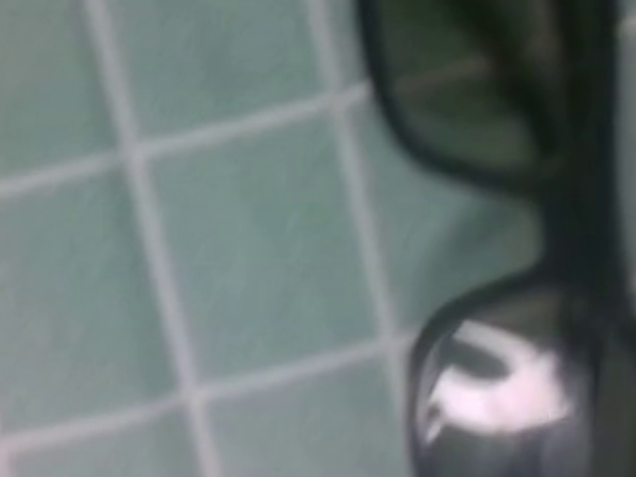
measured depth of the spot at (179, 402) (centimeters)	22.7
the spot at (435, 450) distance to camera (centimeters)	23.1
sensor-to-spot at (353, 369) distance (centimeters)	23.0
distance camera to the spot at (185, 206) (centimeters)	22.1
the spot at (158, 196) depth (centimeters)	22.0
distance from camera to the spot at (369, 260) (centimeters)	22.7
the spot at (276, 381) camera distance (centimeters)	22.8
